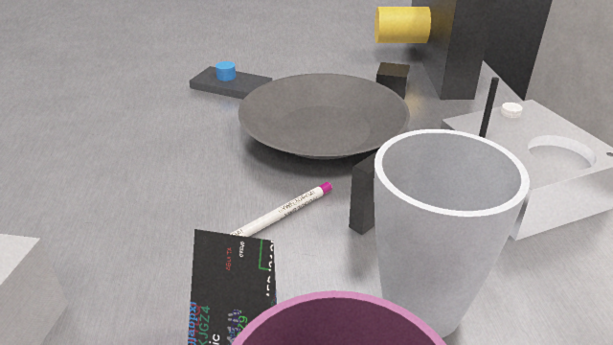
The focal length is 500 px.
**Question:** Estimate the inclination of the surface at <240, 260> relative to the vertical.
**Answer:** 27°

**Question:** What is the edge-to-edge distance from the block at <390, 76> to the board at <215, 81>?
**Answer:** 0.115 metres

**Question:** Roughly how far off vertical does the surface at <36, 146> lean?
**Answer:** 90°

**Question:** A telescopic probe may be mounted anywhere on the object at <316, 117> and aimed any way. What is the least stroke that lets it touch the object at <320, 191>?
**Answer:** 0.020 metres

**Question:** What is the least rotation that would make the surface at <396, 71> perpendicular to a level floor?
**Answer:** 89°

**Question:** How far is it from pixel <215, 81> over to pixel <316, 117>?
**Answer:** 0.130 metres

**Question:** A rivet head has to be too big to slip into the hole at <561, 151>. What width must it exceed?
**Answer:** 0.047 metres

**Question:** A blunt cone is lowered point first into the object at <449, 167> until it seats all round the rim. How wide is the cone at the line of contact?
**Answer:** 0.067 metres

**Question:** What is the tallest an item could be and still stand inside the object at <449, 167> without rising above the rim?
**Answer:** 0.103 metres

